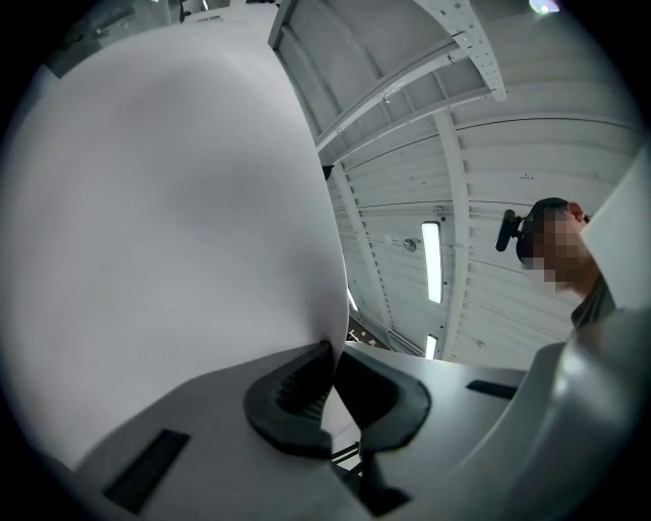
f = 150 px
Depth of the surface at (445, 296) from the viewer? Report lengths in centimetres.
roughly 274.8 cm
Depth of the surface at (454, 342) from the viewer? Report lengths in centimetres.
roughly 256.9 cm
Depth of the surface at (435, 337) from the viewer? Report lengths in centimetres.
roughly 318.3 cm
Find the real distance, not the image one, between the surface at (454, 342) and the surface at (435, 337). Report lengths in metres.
roughly 0.631 m
